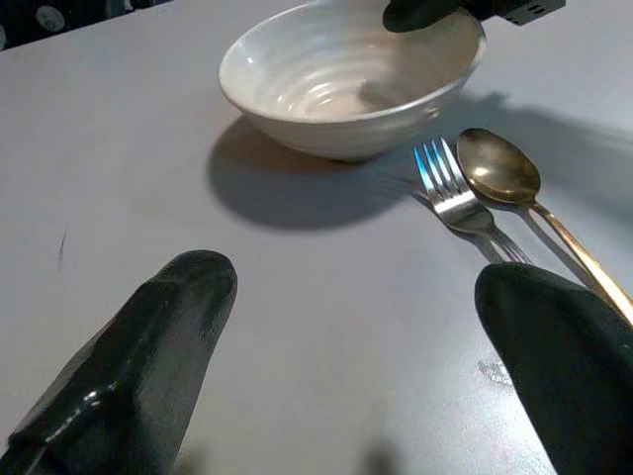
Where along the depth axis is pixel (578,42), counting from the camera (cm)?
roughly 30.7 centimetres
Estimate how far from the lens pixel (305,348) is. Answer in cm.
roughly 18.2 centimetres
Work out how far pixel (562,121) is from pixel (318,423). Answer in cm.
roughly 22.8 centimetres
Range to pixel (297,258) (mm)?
roughly 216 millimetres
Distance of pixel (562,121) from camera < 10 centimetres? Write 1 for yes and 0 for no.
0
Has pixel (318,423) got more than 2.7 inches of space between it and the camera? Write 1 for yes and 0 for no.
1
